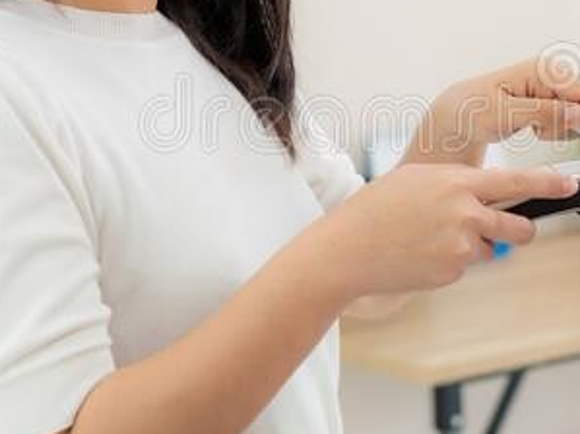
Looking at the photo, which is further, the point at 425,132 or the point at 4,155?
the point at 425,132

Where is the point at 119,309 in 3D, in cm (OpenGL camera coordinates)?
(-12, -6, -110)

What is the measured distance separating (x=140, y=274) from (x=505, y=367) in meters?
1.19

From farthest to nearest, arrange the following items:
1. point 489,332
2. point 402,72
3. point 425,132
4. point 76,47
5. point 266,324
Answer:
1. point 402,72
2. point 489,332
3. point 425,132
4. point 76,47
5. point 266,324

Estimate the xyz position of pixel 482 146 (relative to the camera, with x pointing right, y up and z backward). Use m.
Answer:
(0.17, 0.06, -1.33)

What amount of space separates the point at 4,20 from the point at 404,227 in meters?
0.33

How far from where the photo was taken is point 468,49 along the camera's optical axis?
2.81m

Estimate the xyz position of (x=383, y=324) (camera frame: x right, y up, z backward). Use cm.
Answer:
(14, -16, -236)

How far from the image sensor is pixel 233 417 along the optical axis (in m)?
0.98

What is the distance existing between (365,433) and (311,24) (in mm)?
726

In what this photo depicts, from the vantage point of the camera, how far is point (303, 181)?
131 cm

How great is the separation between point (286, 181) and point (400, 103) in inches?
58.8

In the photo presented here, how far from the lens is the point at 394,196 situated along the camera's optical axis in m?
0.99

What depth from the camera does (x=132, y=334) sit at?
110cm

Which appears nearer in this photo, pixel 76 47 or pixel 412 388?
pixel 76 47

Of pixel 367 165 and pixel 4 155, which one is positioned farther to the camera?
pixel 367 165

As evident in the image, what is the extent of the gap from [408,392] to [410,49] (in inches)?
24.0

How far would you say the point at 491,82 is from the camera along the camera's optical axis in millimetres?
1303

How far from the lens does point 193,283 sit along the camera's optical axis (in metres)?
1.10

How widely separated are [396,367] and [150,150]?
3.69ft

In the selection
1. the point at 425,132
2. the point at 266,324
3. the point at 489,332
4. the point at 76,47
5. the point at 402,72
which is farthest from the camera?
the point at 402,72

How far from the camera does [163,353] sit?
0.99 m

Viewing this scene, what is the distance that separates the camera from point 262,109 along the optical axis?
1281 mm
